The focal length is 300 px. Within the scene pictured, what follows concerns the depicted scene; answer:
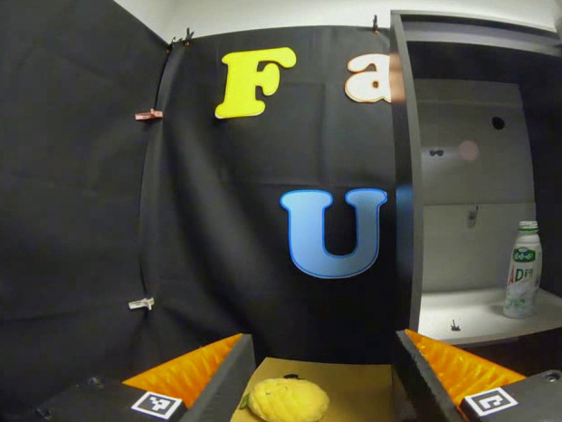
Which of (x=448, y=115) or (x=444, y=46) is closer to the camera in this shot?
(x=444, y=46)

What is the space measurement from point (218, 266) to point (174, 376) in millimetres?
811

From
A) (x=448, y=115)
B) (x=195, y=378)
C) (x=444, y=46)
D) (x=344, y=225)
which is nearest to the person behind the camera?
(x=195, y=378)

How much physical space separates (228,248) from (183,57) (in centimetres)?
84.6

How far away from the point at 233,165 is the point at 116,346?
76.5cm

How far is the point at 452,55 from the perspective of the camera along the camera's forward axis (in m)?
0.434

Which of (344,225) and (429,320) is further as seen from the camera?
(344,225)

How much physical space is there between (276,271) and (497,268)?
0.617 m

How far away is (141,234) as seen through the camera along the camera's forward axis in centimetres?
89.4

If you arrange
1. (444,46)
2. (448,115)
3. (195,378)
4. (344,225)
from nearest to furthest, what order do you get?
(195,378) → (444,46) → (448,115) → (344,225)

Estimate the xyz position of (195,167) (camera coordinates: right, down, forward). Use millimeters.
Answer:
(-282, -160, 914)

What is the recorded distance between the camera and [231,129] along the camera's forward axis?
0.900 metres

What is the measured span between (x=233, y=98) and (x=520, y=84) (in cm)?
89.3

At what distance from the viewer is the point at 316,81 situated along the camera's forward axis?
0.857m

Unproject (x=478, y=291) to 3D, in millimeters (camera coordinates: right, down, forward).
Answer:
(471, 232, 562)

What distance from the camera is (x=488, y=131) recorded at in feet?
1.827

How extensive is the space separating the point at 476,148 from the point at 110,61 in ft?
3.673

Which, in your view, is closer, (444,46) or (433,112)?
(444,46)

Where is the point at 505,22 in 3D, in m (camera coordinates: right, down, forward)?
(0.421, -0.421, 0.314)

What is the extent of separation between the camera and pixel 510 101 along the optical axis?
0.529 metres

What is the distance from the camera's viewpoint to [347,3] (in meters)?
0.843

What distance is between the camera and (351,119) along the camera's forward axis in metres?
0.819

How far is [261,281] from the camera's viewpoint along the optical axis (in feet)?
2.812
